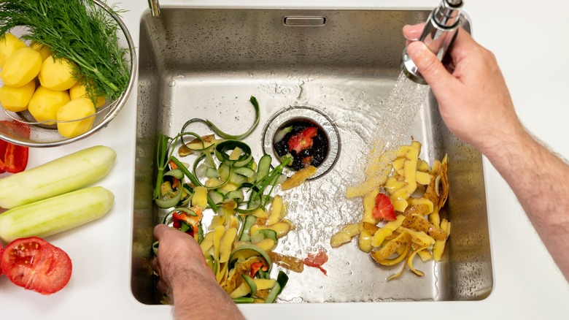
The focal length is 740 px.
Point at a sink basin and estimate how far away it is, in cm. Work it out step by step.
Position in the image: (327, 95)
Edge pixels: (143, 16), (490, 270)
Apparent size = √((490 − 143)² + (270 − 16)²) = 430 px
Real size ≈ 61.8 cm
Depth = focal length × real size / apparent size = 740 × 61.8 / 430 = 106.4 cm
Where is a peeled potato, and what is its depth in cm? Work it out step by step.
Position in the image: (47, 104)
Edge pixels: (31, 113), (66, 92)
Apparent size = √((66 − 31)² + (113 − 92)²) = 41 px
Real size ≈ 5.0 cm
Depth = focal length × real size / apparent size = 740 × 5.0 / 41 = 90.2 cm
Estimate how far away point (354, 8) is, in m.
1.000
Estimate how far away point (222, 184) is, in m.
1.020
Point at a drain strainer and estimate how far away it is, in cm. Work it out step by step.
Position in the image: (302, 132)
Edge pixels: (265, 126), (338, 151)
Apparent size = √((338 − 265)² + (151 − 126)²) = 77 px
Real size ≈ 11.3 cm
Depth = focal length × real size / apparent size = 740 × 11.3 / 77 = 108.6 cm
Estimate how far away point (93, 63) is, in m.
0.894
